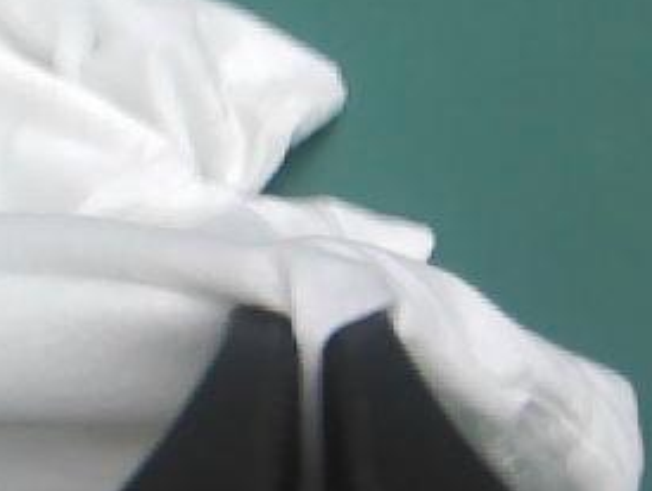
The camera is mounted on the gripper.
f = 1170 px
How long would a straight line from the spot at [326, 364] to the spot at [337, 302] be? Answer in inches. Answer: Best guess: 0.5in.
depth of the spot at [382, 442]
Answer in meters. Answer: About 0.093m from the camera.
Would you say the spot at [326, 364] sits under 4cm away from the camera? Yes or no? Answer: No
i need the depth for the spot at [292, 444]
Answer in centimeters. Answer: 10.3cm or so.
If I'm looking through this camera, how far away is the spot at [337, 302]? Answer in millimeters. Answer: About 118mm from the camera.
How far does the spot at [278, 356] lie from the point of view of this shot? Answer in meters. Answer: It's roughly 0.106m from the lens.
